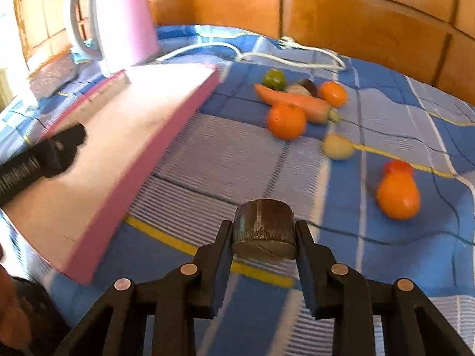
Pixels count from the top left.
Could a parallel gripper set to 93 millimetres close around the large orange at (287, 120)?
Yes.
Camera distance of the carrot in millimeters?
Roughly 240 millimetres.
